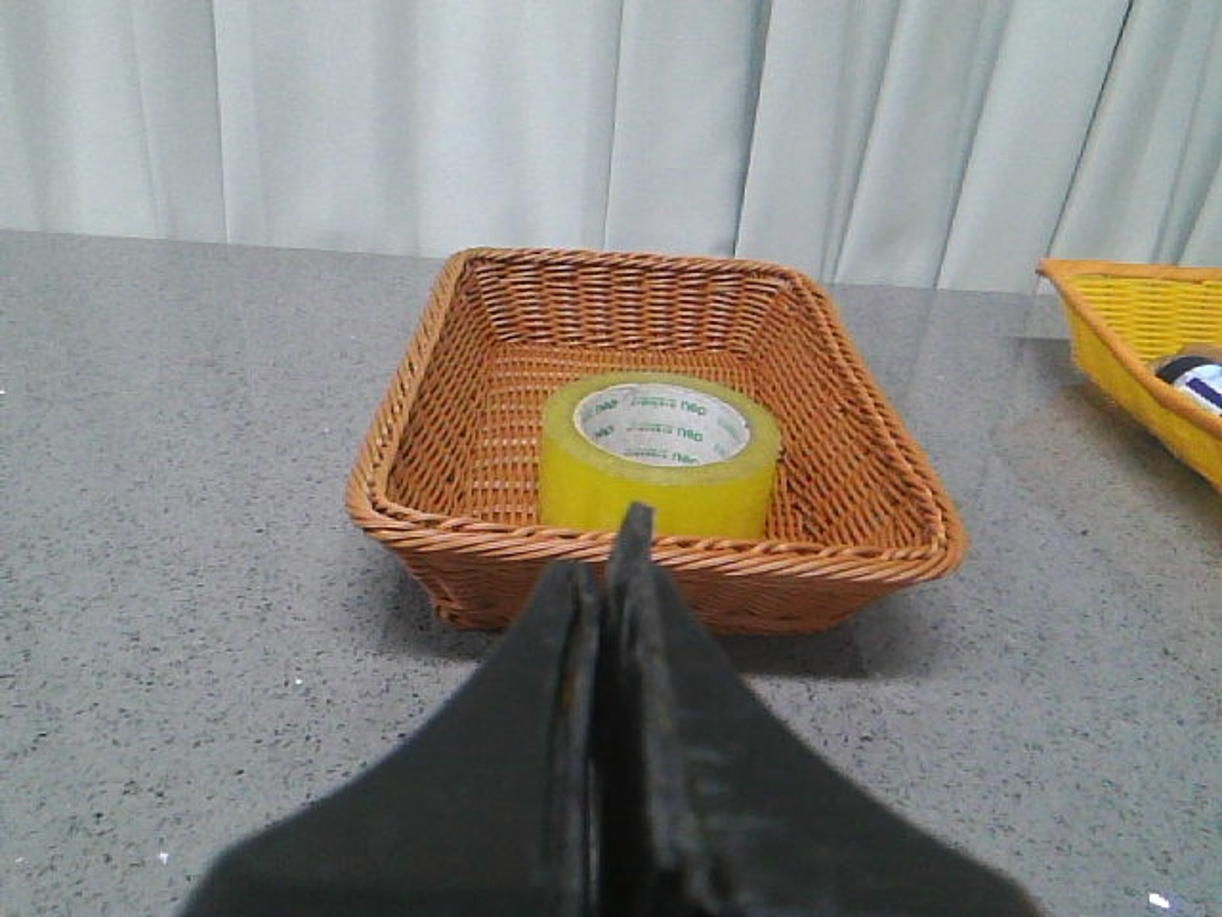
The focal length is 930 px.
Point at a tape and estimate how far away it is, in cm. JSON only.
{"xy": [669, 440], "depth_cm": 47.8}
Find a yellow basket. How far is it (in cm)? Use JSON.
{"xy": [1131, 314], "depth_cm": 69.9}
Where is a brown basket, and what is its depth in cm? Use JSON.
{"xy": [520, 323], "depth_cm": 63.1}
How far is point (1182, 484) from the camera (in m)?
0.55
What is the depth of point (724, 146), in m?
0.77
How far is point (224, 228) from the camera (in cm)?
77.9
